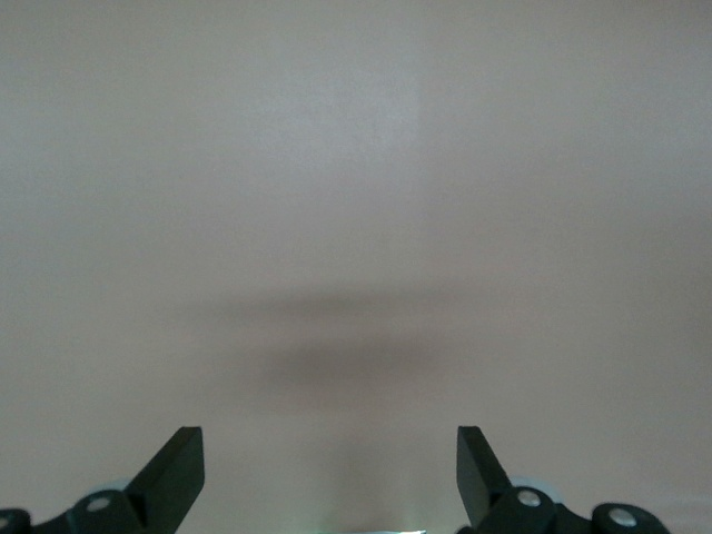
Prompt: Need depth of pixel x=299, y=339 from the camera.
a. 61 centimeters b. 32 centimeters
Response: a

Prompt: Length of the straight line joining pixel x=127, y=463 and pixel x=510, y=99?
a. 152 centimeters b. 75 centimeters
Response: b

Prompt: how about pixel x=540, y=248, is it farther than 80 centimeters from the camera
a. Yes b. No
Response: b

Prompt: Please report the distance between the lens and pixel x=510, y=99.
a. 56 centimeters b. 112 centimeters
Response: a

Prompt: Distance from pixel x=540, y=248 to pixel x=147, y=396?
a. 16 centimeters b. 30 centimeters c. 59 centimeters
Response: c

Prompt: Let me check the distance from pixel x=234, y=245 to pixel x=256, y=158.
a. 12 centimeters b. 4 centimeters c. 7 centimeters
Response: a

